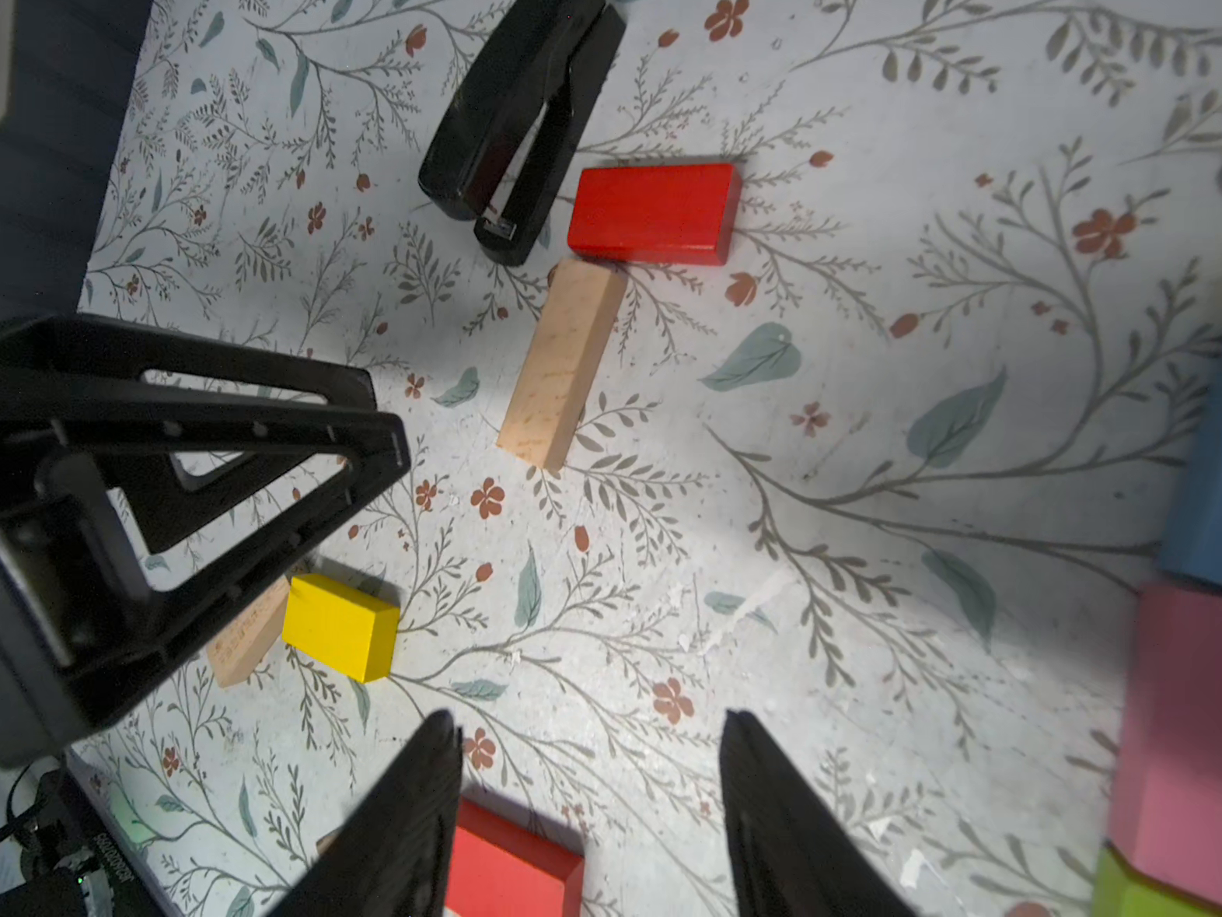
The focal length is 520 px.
Operator: need width of the light wood block at <579, 312>
a: 0.054 m
b: 0.027 m
Robot: b: 0.027 m
Operator: What's the real length of the dark red block at <656, 211>, longest dimension?
a: 0.016 m
b: 0.025 m
c: 0.039 m
d: 0.061 m
Robot: d: 0.061 m
Operator: What's the z-distance of the lime green block at <1133, 886> from the camera?
a: 0.082 m
b: 0.119 m
Robot: b: 0.119 m
Operator: Can you estimate how far the black stapler at <542, 63> is from the light wood block at <579, 312>?
a: 0.873 m
b: 0.086 m
c: 0.186 m
d: 0.403 m
Robot: b: 0.086 m
